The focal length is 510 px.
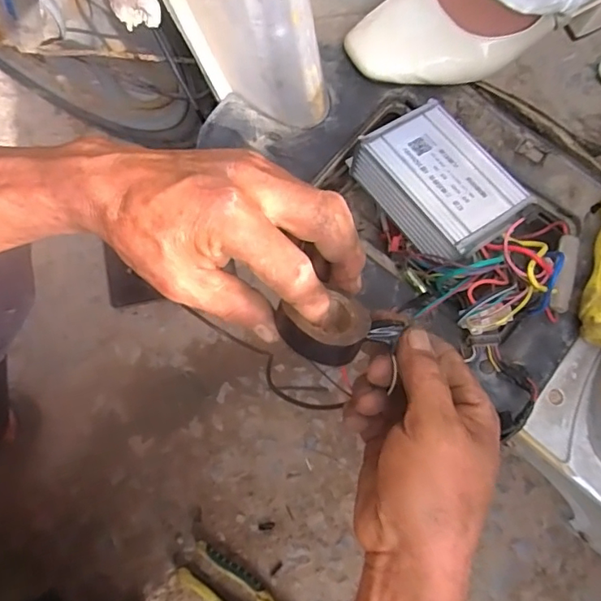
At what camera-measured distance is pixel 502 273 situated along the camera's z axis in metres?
0.316

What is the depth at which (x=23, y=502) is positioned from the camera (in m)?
0.620

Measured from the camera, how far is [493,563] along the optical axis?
0.614 metres

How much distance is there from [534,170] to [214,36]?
242 millimetres

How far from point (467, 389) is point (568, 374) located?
9.9 cm

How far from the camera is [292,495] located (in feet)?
2.069

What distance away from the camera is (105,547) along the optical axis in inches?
24.56

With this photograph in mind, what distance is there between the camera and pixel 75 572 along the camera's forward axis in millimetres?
617

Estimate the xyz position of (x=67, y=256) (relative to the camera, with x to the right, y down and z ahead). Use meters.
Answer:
(-0.314, -0.060, 0.685)

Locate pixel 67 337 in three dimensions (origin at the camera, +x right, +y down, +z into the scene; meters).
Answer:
(-0.311, 0.049, 0.677)

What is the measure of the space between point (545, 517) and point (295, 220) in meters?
0.563

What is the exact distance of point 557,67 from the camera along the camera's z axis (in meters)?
0.735

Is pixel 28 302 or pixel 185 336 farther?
pixel 185 336

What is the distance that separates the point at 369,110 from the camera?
1.243 ft

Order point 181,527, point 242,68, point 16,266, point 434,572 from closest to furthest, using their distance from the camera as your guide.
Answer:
point 434,572 < point 242,68 < point 16,266 < point 181,527

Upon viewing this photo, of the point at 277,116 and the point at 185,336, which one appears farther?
the point at 185,336

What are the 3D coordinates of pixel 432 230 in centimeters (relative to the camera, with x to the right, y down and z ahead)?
(8.3, -4.4, 32.1)

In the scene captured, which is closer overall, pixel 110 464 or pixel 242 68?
pixel 242 68

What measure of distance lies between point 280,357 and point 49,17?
1.446 feet

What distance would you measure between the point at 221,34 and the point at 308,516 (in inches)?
21.04

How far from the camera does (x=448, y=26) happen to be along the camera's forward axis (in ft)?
1.216

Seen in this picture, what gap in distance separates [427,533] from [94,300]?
1.872 ft

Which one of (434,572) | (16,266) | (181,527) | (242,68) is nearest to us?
(434,572)
